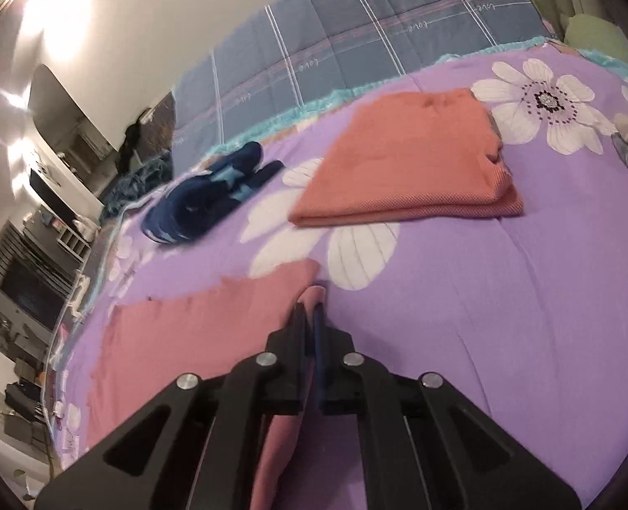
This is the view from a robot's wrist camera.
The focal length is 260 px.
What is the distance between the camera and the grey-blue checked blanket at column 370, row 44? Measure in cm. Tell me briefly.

Somewhere near 53.4 centimetres.

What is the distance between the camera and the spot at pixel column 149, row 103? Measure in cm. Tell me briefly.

Somewhere near 105.7 centimetres.

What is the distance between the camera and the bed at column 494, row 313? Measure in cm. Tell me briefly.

Somewhere near 10.2 centimetres.

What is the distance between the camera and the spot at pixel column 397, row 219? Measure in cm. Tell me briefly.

Somewhere near 17.5 centimetres.

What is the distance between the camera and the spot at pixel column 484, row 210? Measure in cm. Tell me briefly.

Somewhere near 13.9 centimetres.

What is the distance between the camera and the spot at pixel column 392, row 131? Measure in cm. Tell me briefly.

Somewhere near 25.5 centimetres.

